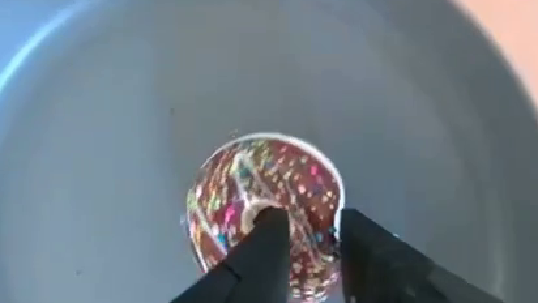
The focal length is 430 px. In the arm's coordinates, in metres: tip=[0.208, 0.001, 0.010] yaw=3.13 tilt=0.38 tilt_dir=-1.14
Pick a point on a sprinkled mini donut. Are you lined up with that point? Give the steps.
Sprinkled mini donut: pixel (267, 170)
Where the gripper would land: (320, 235)
Offset right in the picture ≈ -0.013 m
Offset up in the picture ≈ 0.016 m
Picture right, in the arm's axes = (cos(yaw), sin(yaw)) = (cos(3.13), sin(3.13)) = (-1.000, 0.012)
Picture up, in the arm's axes = (-sin(yaw), cos(yaw)) = (-0.012, -1.000)
Move = offset right × picture right + offset up × picture up = -0.013 × (-1.000, 0.012) + 0.016 × (-0.012, -1.000) = (0.013, -0.016) m
Target = tip + move = (0.208, 0.001) + (0.013, -0.016) = (0.221, -0.015) m
Distance to move = √(0.013² + (-0.016)²) = 0.021 m
Lined up (within 0.02 m)? 0.021 ≥ 0.02, so no
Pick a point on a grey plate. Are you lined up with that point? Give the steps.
Grey plate: pixel (165, 38)
Where the gripper would land: (320, 235)
Offset right in the picture ≈ -0.049 m
Offset up in the picture ≈ 0.055 m
Picture right, in the arm's axes = (cos(yaw), sin(yaw)) = (cos(3.13), sin(3.13)) = (-1.000, 0.012)
Picture up, in the arm's axes = (-sin(yaw), cos(yaw)) = (-0.012, -1.000)
Move = offset right × picture right + offset up × picture up = -0.049 × (-1.000, 0.012) + 0.055 × (-0.012, -1.000) = (0.048, -0.056) m
Target = tip + move = (0.208, 0.001) + (0.048, -0.056) = (0.256, -0.055) m
Distance to move = √(0.048² + (-0.056)²) = 0.074 m
Lined up (within 0.02 m)? 0.074 ≥ 0.02, so no
